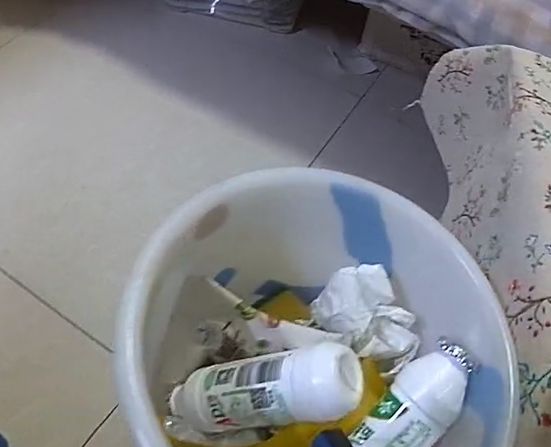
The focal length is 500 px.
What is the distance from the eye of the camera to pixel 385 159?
2.458 feet

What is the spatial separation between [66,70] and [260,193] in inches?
25.47

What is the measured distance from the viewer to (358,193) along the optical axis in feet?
0.838

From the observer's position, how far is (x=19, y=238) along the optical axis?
1.761ft

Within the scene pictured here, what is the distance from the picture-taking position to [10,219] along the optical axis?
21.64 inches

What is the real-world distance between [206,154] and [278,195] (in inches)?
17.59

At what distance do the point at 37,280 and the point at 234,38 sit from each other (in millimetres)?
580

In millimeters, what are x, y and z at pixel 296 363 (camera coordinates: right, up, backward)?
(10, -61, -214)

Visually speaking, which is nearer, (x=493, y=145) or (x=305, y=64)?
(x=493, y=145)

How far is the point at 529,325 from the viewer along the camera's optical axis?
231 mm

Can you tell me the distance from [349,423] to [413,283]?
3.36 inches

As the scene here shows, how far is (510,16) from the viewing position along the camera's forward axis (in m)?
0.475

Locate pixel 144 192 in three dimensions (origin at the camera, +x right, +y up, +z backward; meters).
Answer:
(-0.163, 0.041, -0.614)

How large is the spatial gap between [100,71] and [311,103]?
34.1cm

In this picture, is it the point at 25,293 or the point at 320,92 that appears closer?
the point at 25,293

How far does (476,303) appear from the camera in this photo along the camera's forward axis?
0.238 metres

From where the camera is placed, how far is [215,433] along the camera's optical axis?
23.7cm

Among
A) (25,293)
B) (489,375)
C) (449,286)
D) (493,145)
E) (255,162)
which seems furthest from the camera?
(255,162)

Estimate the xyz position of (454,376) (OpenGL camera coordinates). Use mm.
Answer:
(90, -69, -224)

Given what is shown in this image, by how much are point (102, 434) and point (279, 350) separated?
277 mm

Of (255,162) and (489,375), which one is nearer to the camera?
(489,375)

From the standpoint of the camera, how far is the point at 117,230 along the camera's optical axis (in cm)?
57.2

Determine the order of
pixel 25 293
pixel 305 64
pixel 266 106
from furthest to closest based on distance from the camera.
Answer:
pixel 305 64, pixel 266 106, pixel 25 293
